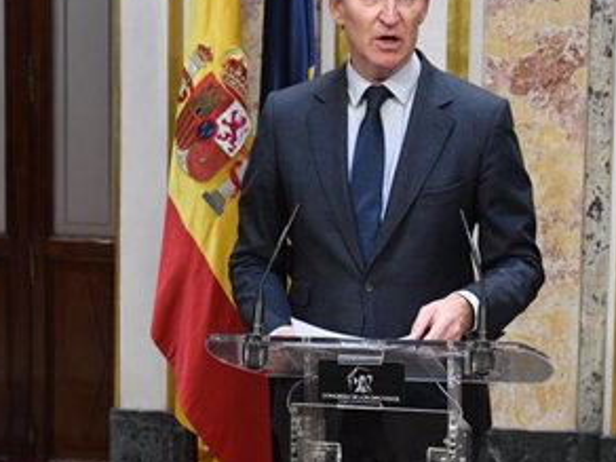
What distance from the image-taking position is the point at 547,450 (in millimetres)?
3695

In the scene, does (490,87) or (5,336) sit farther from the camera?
(5,336)

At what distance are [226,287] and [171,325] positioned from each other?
0.17 meters

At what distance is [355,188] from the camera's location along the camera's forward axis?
2436 millimetres

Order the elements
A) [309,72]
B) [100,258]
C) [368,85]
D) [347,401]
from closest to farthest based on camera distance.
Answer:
1. [347,401]
2. [368,85]
3. [309,72]
4. [100,258]

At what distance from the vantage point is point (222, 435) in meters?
3.42

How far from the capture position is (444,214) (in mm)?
2405

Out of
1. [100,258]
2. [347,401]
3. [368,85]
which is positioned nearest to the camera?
[347,401]

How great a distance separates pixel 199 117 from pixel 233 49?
0.62 ft

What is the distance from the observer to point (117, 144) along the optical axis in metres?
3.80

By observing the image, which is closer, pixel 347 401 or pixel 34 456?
pixel 347 401

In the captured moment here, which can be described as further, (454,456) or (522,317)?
(522,317)

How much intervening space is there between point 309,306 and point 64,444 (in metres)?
2.08

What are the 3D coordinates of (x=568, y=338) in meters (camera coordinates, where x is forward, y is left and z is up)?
(3.66, -0.68, -0.28)

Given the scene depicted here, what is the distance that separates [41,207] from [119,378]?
0.69m

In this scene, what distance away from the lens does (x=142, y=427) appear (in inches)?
151

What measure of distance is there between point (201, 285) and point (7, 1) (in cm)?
129

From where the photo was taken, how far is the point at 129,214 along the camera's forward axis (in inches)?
149

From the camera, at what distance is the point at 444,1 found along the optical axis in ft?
11.8

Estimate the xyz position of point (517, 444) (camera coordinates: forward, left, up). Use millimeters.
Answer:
(3705, -551, -559)

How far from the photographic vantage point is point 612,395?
369 centimetres

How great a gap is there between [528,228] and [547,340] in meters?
1.29

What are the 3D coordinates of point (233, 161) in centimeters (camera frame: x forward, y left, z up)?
(343, 18, 17)
